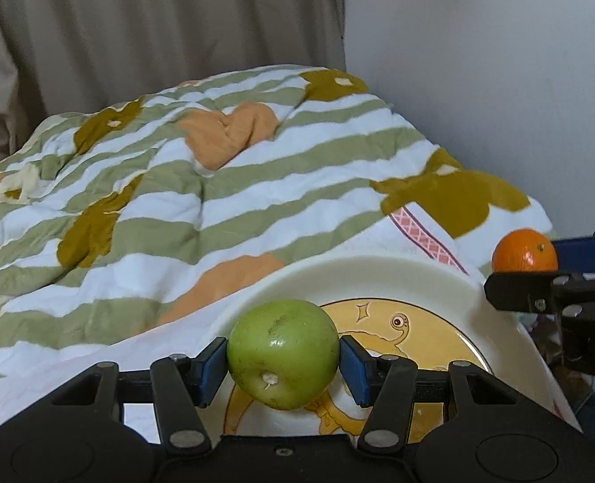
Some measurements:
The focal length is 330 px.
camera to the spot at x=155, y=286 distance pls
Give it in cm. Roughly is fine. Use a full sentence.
The camera is separated from the spot at x=155, y=286 by 42 centimeters.
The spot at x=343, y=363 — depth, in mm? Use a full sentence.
The z-distance from the camera to the spot at x=343, y=363 is 137 millimeters.
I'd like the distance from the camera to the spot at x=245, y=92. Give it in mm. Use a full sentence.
From where the picture was taken, the spot at x=245, y=92 is about 843 millimeters away.
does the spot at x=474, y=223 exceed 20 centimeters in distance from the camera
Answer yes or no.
yes
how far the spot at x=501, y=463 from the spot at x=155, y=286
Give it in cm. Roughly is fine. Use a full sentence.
The spot at x=155, y=286 lies at a distance from the spot at x=501, y=463 of about 44 centimeters.
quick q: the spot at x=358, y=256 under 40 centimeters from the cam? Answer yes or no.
yes
